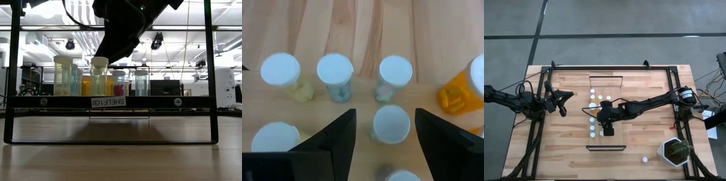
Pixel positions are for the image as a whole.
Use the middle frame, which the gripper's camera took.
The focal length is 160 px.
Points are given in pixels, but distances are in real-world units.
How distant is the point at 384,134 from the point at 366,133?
6.2 centimetres

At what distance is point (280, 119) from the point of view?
171mm

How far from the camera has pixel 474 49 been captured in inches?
10.42

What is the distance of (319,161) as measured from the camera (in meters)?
0.05

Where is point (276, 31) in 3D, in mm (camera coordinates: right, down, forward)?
(-133, -90, 259)

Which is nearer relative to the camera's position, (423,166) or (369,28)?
(423,166)

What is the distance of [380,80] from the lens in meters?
0.13

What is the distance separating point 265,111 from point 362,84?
0.10 metres

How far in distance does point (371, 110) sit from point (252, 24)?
0.767 feet

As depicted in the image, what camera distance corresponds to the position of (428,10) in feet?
0.95

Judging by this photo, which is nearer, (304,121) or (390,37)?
(304,121)

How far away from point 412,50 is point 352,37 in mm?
98

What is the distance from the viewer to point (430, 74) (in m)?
0.24

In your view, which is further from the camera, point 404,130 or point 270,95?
point 270,95

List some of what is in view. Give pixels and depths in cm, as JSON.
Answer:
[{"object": "white-capped bottle", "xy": [391, 123], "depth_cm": 11.2}, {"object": "larger orange bottle", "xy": [481, 85], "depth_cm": 12.0}, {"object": "yellowish bottle", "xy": [282, 73], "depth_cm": 12.2}, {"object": "pale green bottle", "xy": [394, 73], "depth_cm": 12.6}, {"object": "bluish bottle", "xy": [335, 73], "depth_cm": 12.4}]

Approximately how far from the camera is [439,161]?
0.247 ft

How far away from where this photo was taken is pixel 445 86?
0.575 feet

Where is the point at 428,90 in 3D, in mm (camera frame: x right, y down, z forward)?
(76, 0, 187)
